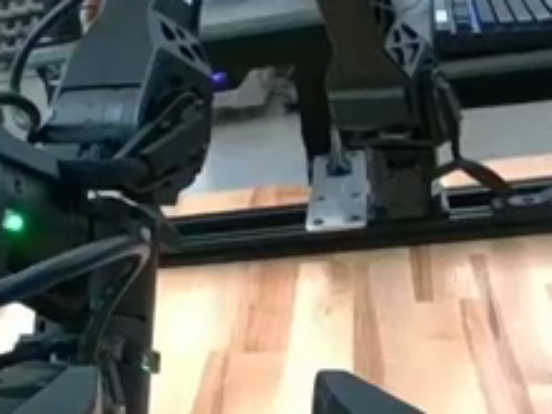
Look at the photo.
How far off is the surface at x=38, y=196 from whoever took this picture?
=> Around 33.4 centimeters.
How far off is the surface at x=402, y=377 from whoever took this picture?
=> Around 69.2 centimeters.
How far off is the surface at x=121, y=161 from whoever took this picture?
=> Around 35.8 centimeters.
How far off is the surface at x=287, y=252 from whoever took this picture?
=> Around 95.8 centimeters.
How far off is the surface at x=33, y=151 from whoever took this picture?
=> Around 33.8 centimeters.
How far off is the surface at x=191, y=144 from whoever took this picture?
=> Around 38.5 centimeters.
